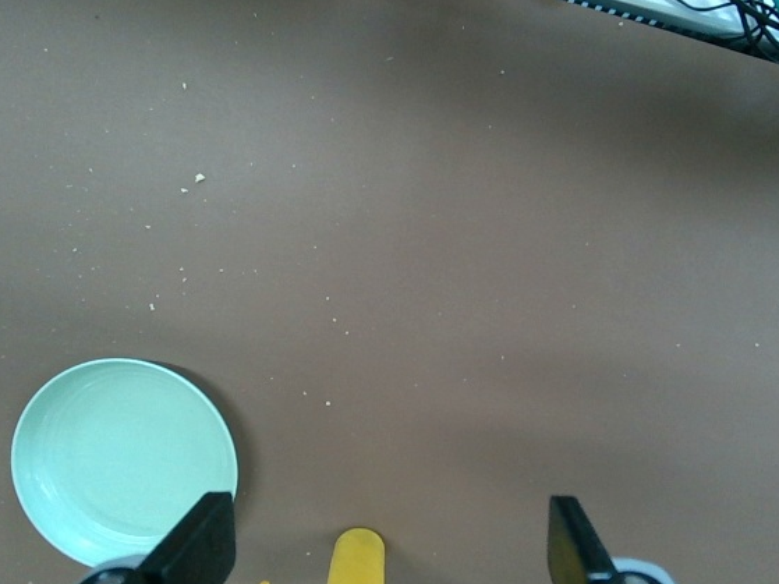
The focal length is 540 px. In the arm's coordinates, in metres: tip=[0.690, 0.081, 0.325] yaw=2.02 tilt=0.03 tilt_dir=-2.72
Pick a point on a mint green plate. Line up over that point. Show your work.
Mint green plate: pixel (120, 445)
Where the gripper would land: (417, 347)
Gap right in the picture: about -0.275 m
Gap up in the picture: about -0.086 m
Picture right, in the arm's axes = (cos(yaw), sin(yaw)) = (cos(2.02), sin(2.02)) = (-0.434, 0.901)
Picture up, in the arm's axes = (-sin(yaw), cos(yaw)) = (-0.901, -0.434)
Move = gap right * picture right + gap up * picture up = -0.275 * (-0.434, 0.901) + (-0.086) * (-0.901, -0.434) = (0.197, -0.210) m
New position = tip + move = (0.690, 0.081) + (0.197, -0.210) = (0.887, -0.129) m
Length of the move = sqrt(0.197^2 + (-0.210)^2) = 0.288 m
Lined up before moving (within 0.02 m)? 0.288 >= 0.02, so no
